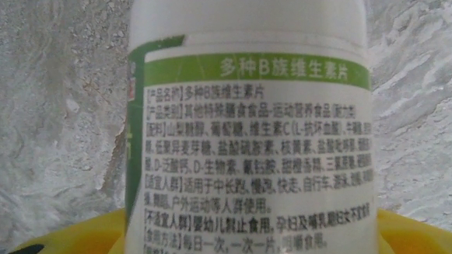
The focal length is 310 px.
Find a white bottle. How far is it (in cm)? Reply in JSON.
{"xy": [250, 190], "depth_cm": 4.4}
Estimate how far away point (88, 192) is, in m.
0.257
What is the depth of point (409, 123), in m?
0.133
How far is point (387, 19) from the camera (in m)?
0.113
